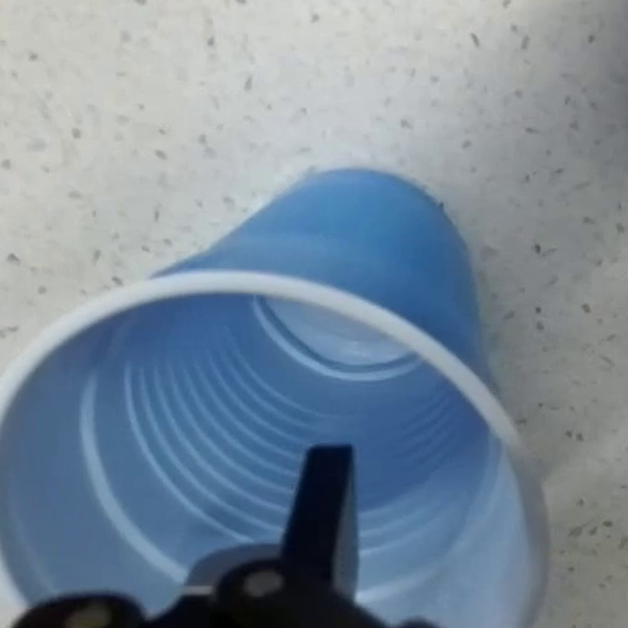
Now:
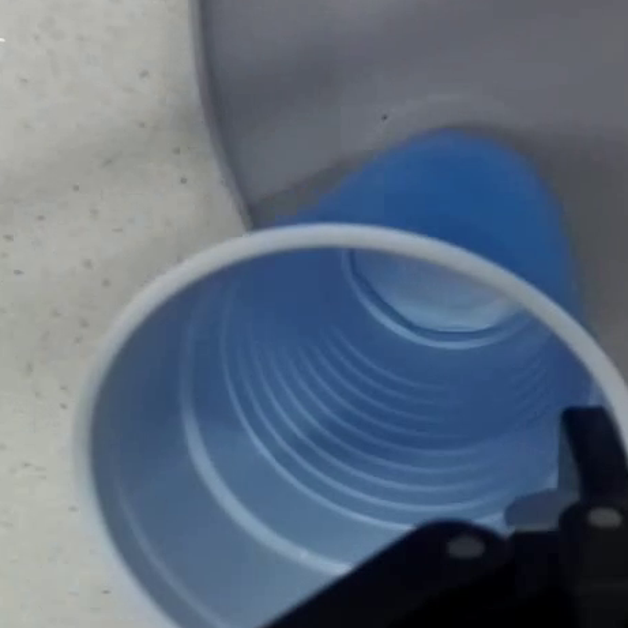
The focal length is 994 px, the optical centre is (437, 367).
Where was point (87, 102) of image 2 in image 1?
out of view
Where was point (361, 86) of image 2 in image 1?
out of view
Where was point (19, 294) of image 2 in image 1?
out of view
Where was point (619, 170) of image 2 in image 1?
out of view
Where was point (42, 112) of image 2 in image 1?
out of view
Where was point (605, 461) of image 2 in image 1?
on the gripper
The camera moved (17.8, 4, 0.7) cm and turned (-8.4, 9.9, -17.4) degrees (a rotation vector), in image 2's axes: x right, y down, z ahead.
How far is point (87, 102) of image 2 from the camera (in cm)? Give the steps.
In image 1: out of view, so can't triangulate
Estimated depth ≈ 26.5 cm
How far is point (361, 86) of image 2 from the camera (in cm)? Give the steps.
In image 1: out of view, so can't triangulate
Estimated depth ≈ 25.5 cm
